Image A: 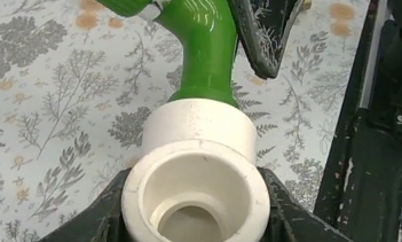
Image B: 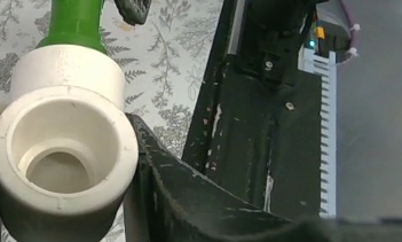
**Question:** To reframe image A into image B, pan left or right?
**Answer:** Right.

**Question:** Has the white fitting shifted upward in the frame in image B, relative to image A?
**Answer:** Yes.

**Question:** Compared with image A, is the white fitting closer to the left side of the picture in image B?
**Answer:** Yes.

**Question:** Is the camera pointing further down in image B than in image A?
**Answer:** Yes.

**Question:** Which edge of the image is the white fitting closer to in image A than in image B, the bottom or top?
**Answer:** Bottom.

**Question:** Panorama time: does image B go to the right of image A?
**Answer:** Yes.

